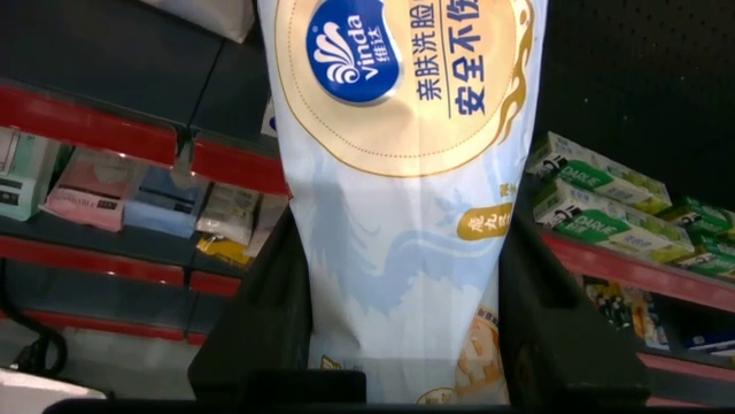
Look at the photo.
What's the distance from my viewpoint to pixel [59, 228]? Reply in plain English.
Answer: The z-distance from the camera to pixel [59, 228] is 0.641 metres.
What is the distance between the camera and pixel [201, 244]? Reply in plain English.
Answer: Along the camera's viewing axis, pixel [201, 244] is 0.714 metres out.
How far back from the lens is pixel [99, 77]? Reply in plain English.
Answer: The camera sees pixel [99, 77] at a depth of 0.333 metres.
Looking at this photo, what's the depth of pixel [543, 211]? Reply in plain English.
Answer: Along the camera's viewing axis, pixel [543, 211] is 0.455 metres out.
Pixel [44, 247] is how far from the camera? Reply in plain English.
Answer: The range from the camera to pixel [44, 247] is 0.634 metres.
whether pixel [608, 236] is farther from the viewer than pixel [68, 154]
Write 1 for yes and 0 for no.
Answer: 0
